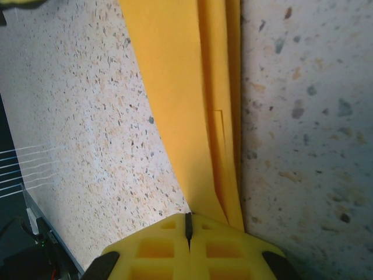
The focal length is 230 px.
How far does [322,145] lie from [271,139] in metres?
0.013

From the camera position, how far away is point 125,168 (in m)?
0.130

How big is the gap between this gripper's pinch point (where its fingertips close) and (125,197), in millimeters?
60

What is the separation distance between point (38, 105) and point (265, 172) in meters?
0.274

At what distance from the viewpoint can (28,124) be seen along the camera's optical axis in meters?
0.329

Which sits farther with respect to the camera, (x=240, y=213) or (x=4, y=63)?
(x=4, y=63)

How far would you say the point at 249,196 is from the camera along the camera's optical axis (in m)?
0.072

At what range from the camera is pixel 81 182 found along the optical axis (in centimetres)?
19.8

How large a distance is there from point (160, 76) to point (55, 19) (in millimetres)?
128

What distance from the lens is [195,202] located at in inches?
3.47

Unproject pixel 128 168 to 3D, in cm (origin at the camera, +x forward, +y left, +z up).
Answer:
(12.8, 3.3, -1.4)

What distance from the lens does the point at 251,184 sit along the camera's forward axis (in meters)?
0.071

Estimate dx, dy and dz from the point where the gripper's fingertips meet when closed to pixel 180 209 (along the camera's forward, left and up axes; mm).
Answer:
(8, 4, 5)

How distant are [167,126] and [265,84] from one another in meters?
0.041

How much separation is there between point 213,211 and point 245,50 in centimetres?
5.4

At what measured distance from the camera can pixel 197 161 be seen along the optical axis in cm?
8.1

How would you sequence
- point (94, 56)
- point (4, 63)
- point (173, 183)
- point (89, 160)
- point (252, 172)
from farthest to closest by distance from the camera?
point (4, 63) → point (89, 160) → point (94, 56) → point (173, 183) → point (252, 172)

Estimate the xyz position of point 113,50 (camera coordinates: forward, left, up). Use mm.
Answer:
(112, 37, 46)

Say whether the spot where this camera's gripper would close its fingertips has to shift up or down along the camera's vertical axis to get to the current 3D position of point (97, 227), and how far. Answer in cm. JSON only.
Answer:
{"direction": "down", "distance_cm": 3.7}

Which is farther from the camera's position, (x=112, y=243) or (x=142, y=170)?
(x=112, y=243)

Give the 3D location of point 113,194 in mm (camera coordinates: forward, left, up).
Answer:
(152, 50, -35)

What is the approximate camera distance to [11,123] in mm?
467

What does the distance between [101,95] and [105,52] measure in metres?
0.026

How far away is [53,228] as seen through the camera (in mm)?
375

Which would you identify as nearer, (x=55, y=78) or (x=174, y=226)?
(x=174, y=226)

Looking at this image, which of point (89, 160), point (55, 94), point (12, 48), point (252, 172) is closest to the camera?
point (252, 172)

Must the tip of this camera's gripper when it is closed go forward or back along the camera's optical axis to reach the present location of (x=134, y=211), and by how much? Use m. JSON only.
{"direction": "forward", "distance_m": 0.042}
